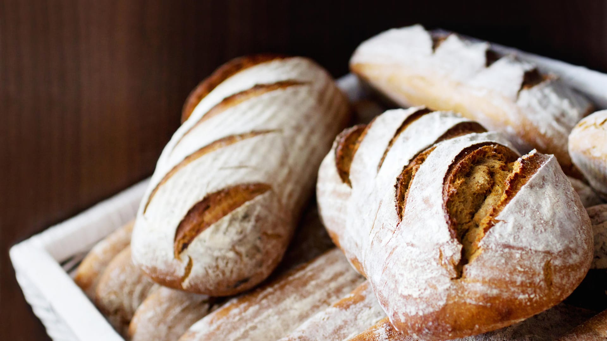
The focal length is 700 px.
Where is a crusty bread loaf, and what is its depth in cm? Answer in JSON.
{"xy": [453, 222], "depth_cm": 41.6}
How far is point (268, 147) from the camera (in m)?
0.560
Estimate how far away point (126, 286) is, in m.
0.574
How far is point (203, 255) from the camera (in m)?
0.520
